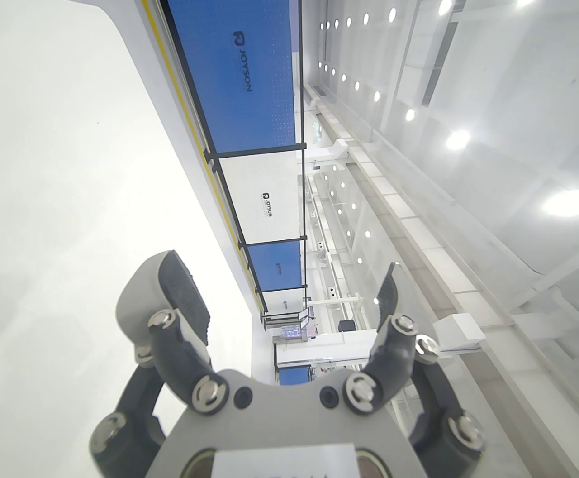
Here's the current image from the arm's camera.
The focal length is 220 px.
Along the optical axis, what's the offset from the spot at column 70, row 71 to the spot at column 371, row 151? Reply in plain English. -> Around 15.4 feet, I think.
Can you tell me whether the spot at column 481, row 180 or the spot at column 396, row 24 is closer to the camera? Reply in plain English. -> The spot at column 481, row 180 sits closer.
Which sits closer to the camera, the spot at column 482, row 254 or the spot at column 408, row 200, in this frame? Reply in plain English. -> Pretty sure it's the spot at column 482, row 254.
